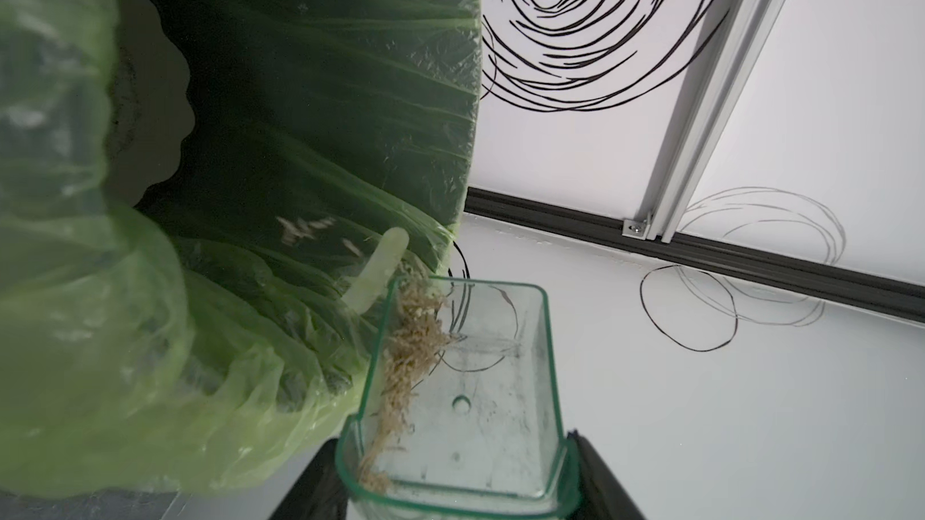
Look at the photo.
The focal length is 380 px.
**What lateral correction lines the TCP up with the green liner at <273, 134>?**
Approximately 0.124 metres to the left.

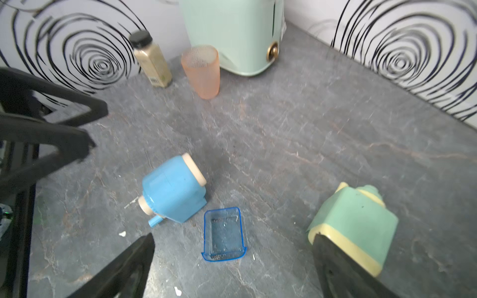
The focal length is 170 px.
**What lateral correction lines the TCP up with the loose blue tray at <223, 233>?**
Approximately 0.016 metres to the left.

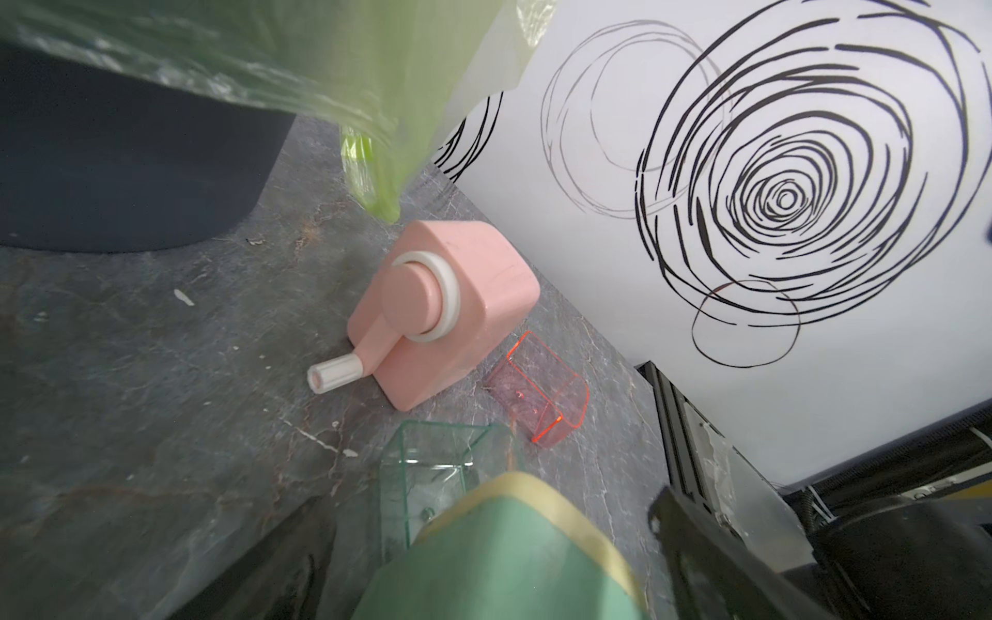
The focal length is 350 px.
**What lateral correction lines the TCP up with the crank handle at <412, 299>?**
Approximately 0.032 metres to the left.

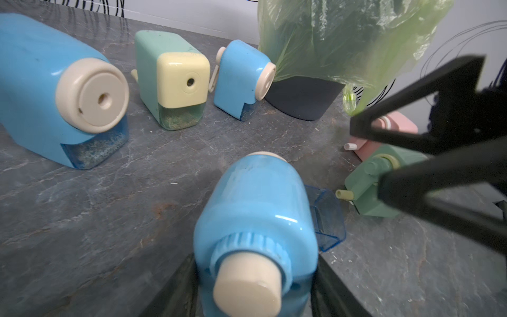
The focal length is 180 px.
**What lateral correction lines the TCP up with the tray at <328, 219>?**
Approximately 0.089 metres to the right.

